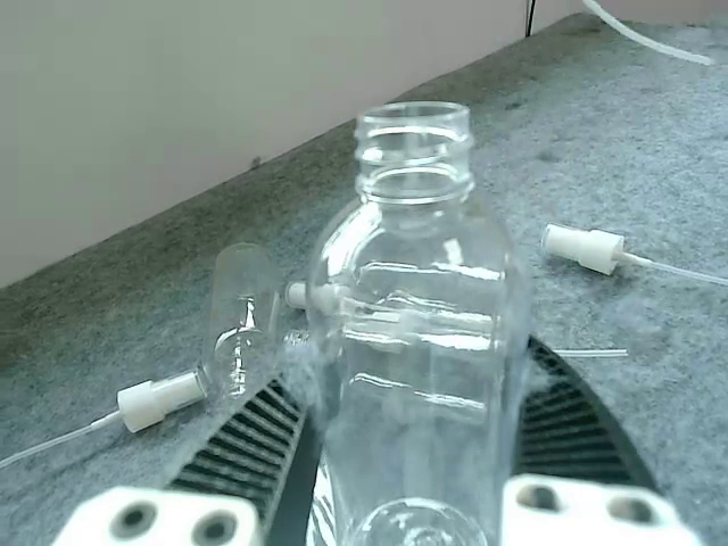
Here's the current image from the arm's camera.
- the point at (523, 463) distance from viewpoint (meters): 0.09
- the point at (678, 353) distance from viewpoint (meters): 0.24
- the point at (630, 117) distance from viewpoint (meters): 0.43
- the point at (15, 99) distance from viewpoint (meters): 0.35
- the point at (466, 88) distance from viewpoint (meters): 0.54
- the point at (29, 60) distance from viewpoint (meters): 0.35
